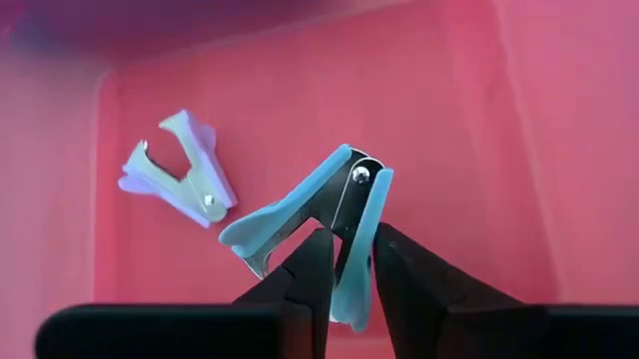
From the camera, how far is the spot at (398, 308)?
Roughly 8.1 cm
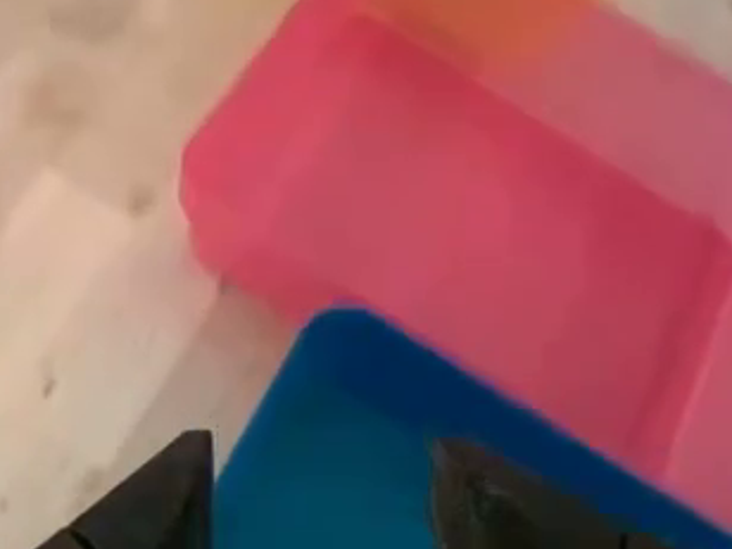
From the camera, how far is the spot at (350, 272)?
Roughly 34.7 cm
